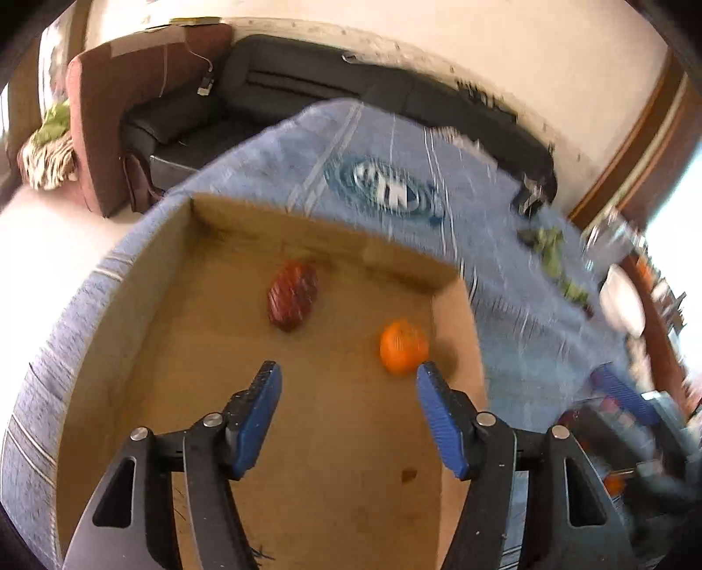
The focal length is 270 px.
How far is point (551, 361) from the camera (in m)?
0.224
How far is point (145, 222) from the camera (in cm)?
16.8
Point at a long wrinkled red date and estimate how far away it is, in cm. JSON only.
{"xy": [293, 290], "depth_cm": 15.4}
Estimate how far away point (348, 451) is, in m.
0.128
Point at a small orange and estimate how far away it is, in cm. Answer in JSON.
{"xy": [403, 341], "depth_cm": 15.8}
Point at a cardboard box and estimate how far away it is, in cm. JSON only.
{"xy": [349, 486], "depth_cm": 11.7}
